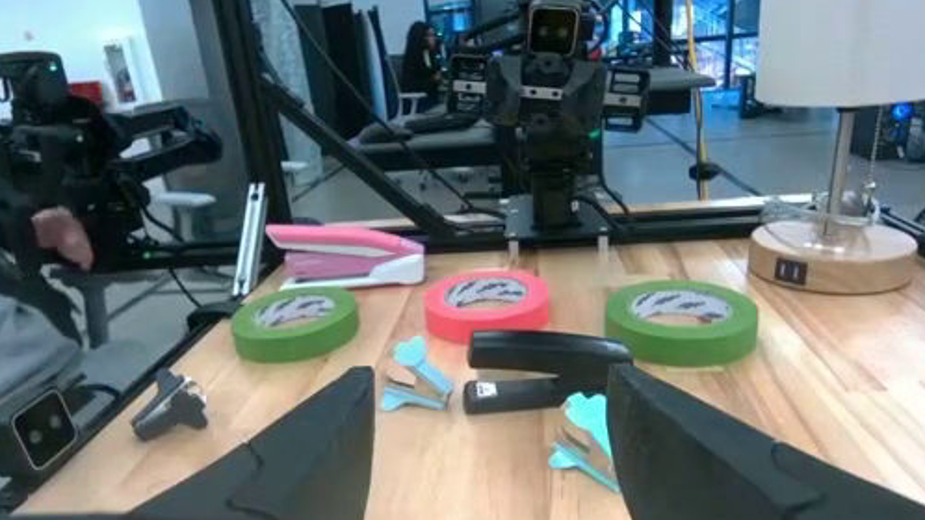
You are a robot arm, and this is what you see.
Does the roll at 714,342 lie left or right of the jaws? Right.
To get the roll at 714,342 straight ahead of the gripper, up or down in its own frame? Down.
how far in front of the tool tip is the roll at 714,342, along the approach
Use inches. 12.3in.
